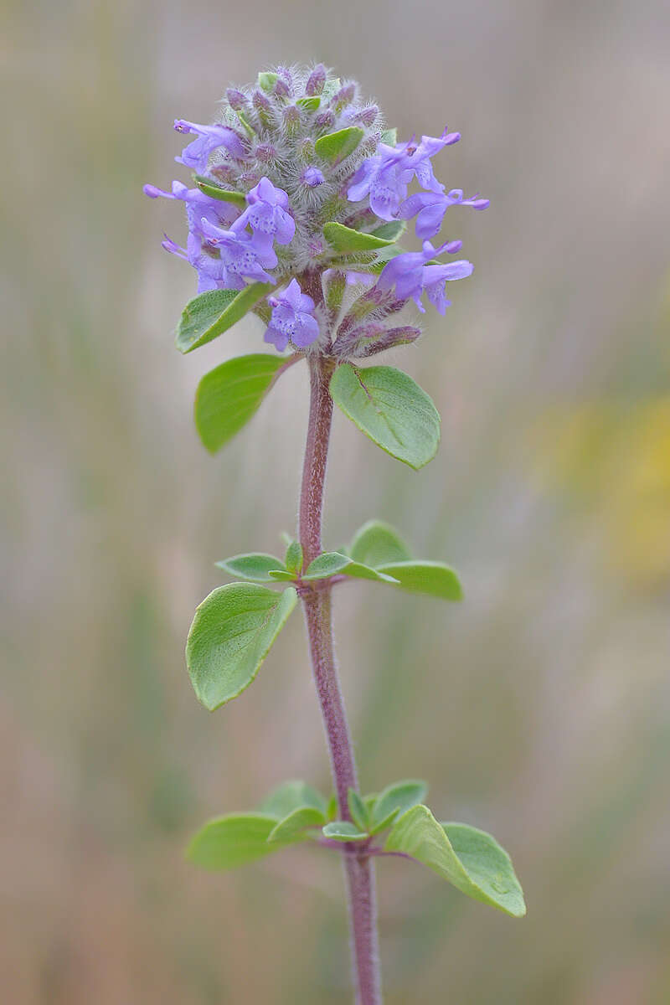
[request] Say the depth of the green leaf at (460, 858). Roughly is fine.
[reply] 0.17 m
[request] The fuzzy flower spike — how wide is it in reality? Roughly is fine.
[reply] 0.04 m
[request] What's the real length of the green leaf at (460, 858), longest dimension? Roughly is fine.
[reply] 0.02 m
[request] Estimate, in the real 3D scene, the distance from the fuzzy flower spike at (313, 211) to the leaf pair at (368, 820). Roughly is fine.
[reply] 0.08 m
[request] Measure the straight-line distance from the pale lilac flower at (397, 172) to the green leaf at (460, 858). Roughly is fine.
[reply] 0.08 m
